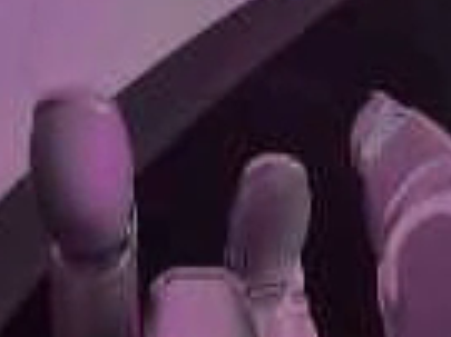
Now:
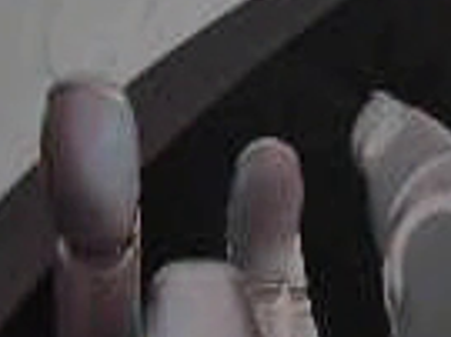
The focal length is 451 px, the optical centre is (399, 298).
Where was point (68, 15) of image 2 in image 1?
[52, 27]
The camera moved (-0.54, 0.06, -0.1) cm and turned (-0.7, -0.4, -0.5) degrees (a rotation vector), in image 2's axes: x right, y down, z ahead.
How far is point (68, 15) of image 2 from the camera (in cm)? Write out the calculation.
In image 1: (52, 27)
Lens distortion: too large to triangulate
Depth by eye ≈ 13.4 cm
